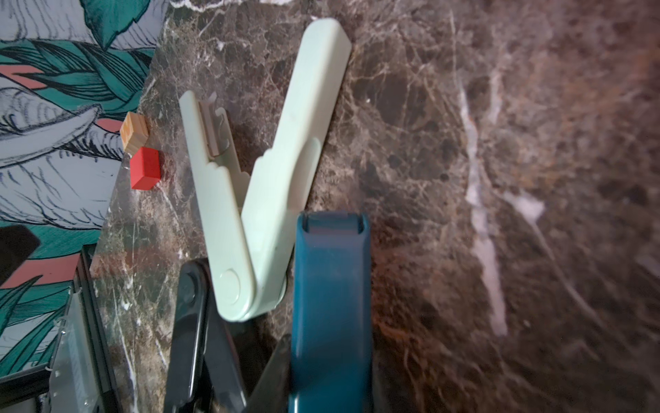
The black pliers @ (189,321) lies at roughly 13.5 cm from the camera.
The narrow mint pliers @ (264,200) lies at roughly 11.4 cm from the camera.
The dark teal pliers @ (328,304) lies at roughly 7.5 cm from the camera.
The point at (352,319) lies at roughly 7.5 cm from the camera.
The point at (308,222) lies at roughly 8.3 cm from the camera.
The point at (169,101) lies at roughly 22.7 cm from the camera.
